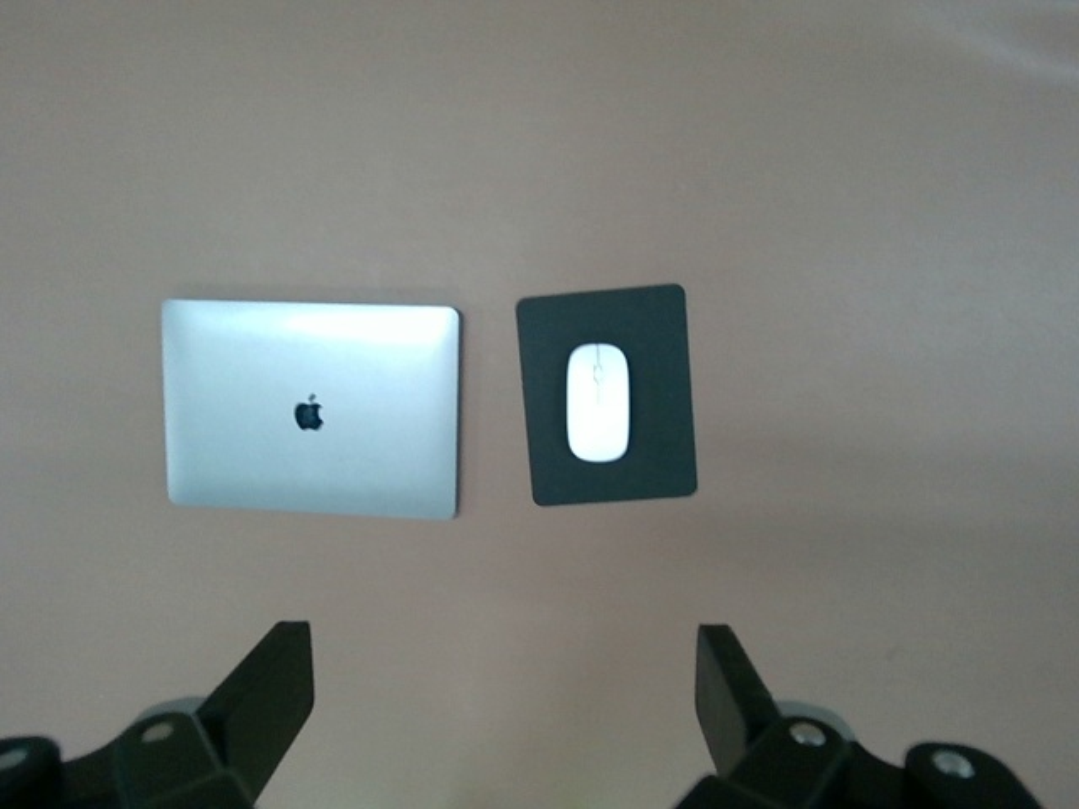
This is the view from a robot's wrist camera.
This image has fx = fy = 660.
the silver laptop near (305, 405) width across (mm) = 210
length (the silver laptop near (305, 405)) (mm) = 304
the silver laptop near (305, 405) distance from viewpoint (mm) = 655
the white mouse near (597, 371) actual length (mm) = 114
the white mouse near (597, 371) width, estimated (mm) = 60
